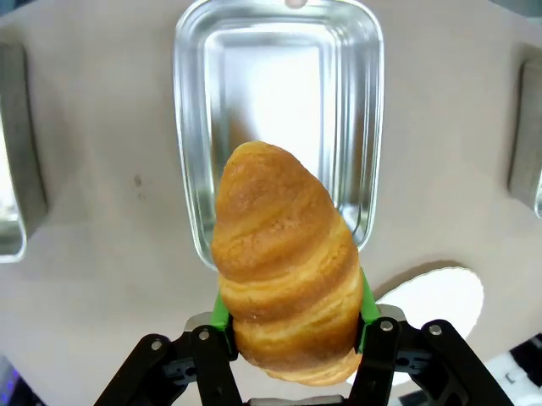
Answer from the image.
greater camera distance (the bread at 284,255, the empty container at 279,101)	the empty container
the surface at 445,122 or the surface at 386,293 in front	the surface at 445,122
the surface at 452,389 distance to camera	72 mm
